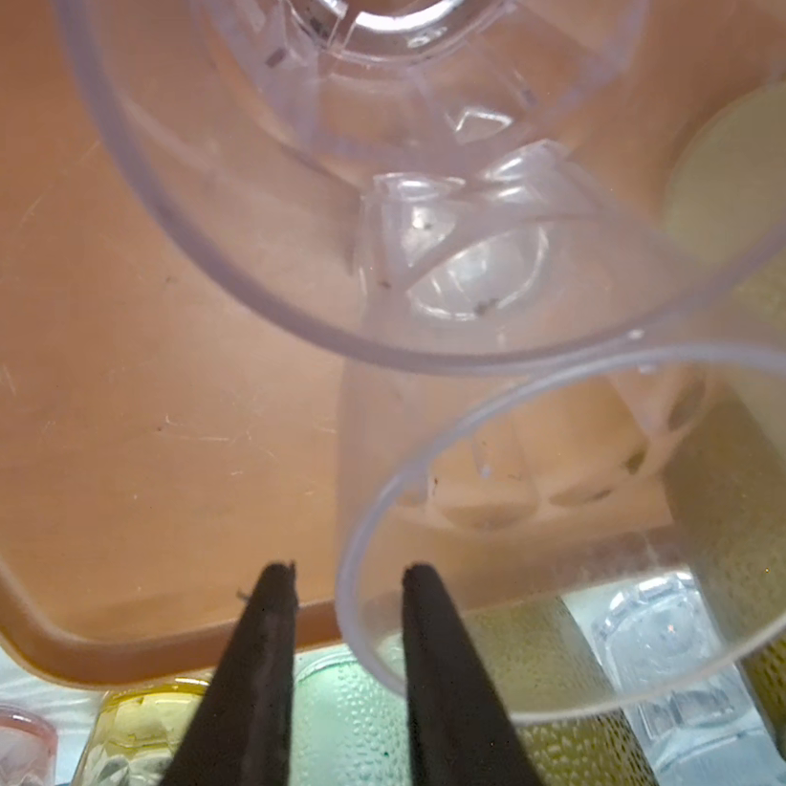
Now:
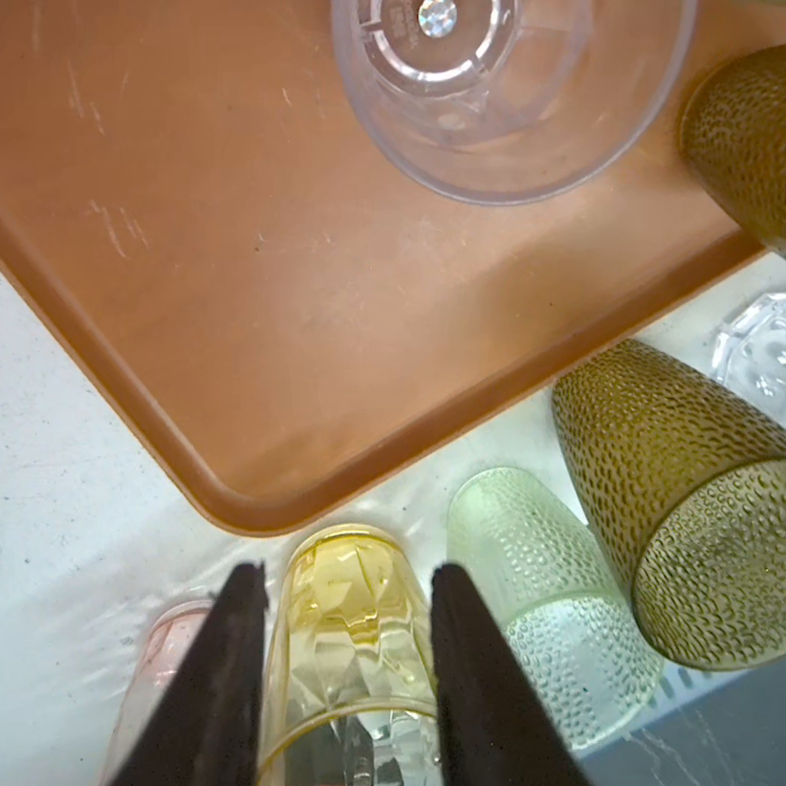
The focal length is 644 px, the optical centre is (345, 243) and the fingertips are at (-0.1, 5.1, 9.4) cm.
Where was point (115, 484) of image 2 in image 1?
out of view
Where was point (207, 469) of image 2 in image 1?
[35, 609]
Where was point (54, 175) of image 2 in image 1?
out of view
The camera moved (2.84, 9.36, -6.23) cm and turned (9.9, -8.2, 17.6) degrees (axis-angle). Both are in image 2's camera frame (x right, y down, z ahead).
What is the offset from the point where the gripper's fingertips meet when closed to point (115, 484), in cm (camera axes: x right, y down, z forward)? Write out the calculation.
Match in image 1: out of view, so can't triangulate
Depth ≈ 28.0 cm
Right of the camera ≈ -10.1 cm
Down from the camera ≈ 9.8 cm
Offset = (right, down, depth) - fingertips = (-10.1, 9.8, 28.0) - (-0.1, 5.1, 9.4) = (-10.0, 4.7, 18.6) cm
Would closing now pinch that exact spot? no
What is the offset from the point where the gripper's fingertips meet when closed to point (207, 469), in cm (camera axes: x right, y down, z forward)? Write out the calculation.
Match in image 1: (35, 609)
Lens distortion: small
Without the rotation = (35, 609) rotated by (-9.9, 8.2, -17.6) degrees = (258, 823)
Parallax in y = 823 - 469 = 354 px
Pixels from centre = 823 - 243 = 580 px
Depth = (focal length * move down - pixels from centre * move ahead) / parallax = (644 * 9.36 - 580 * (-6.23)) / 354 = (6027.84 - (-3613.4)) / 354 = 9641.24 / 354 = 27.2 cm
Right of the camera ≈ -5.8 cm
Down from the camera ≈ 8.9 cm
Offset = (right, down, depth) - fingertips = (-5.8, 8.9, 27.2) - (-0.1, 5.1, 9.4) = (-5.7, 3.8, 17.8) cm
Would closing now pinch that exact spot? no
